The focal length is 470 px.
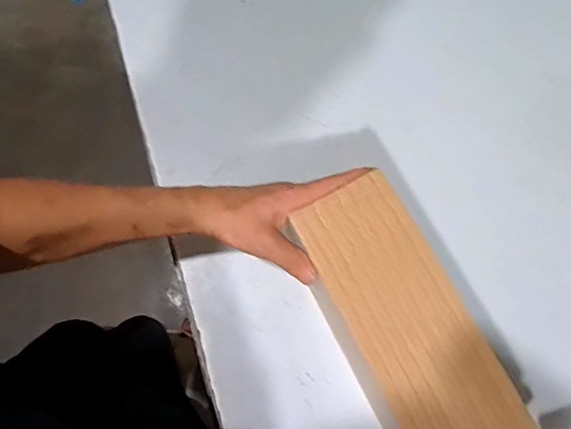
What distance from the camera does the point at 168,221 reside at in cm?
44.0

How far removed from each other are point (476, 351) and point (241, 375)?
249mm

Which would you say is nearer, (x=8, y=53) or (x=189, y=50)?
(x=189, y=50)

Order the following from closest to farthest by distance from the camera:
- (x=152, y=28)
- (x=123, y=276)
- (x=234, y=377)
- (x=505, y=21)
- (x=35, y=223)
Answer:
(x=35, y=223) < (x=234, y=377) < (x=152, y=28) < (x=505, y=21) < (x=123, y=276)

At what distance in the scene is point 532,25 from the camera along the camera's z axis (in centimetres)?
70.4

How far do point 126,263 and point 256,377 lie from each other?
1081mm

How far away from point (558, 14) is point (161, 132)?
62.2 centimetres

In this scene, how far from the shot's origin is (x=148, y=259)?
150.0cm

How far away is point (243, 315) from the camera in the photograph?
55.2 cm

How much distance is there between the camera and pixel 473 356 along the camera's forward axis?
41.3cm

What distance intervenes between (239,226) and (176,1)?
39.3 centimetres

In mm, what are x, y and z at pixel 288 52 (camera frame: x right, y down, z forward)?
(4, -252, 706)

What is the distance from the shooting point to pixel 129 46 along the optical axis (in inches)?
24.48

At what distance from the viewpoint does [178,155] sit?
727 millimetres

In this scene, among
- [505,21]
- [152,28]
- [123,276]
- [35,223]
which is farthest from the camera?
[123,276]

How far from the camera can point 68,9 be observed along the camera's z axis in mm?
1645

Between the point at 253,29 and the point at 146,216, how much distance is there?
38.0 cm

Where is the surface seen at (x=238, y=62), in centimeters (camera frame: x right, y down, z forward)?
(-7.2, -23.1, 68.9)

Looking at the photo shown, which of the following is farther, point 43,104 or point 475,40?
point 43,104

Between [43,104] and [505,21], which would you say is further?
[43,104]

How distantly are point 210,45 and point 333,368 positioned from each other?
0.456 meters

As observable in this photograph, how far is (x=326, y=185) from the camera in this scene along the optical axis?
446mm

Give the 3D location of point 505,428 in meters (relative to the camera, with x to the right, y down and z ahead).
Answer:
(0.171, 0.164, 0.407)
